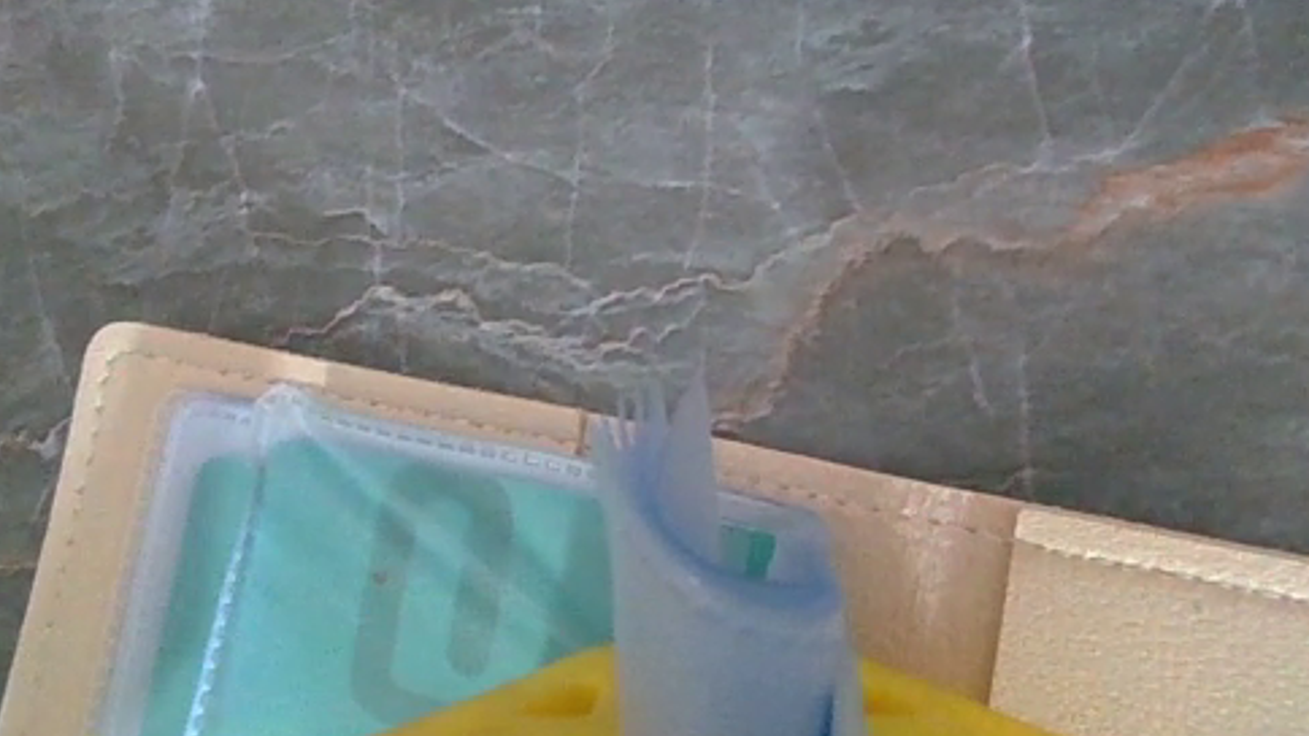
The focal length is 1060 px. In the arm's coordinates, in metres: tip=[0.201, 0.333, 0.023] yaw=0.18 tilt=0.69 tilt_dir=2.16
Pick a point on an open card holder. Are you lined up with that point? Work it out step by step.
Open card holder: at (112, 477)
Spot straight below the gripper: (750, 685)
Error right in the image: about -0.078 m
Error up in the image: about 0.019 m
Image right, in the arm's axes = (cos(yaw), sin(yaw)) = (cos(0.18), sin(0.18)) = (0.984, 0.179)
Image up, in the arm's axes = (-sin(yaw), cos(yaw)) = (-0.179, 0.984)
Move = error right * image right + error up * image up = -0.078 * (0.984, 0.179) + 0.019 * (-0.179, 0.984) = (-0.080, 0.005) m
New position = tip + move = (0.201, 0.333) + (-0.080, 0.005) = (0.121, 0.338) m
Length of the move = sqrt((-0.080)^2 + 0.005^2) = 0.080 m
Lined up (within 0.02 m)? 0.080 >= 0.02, so no
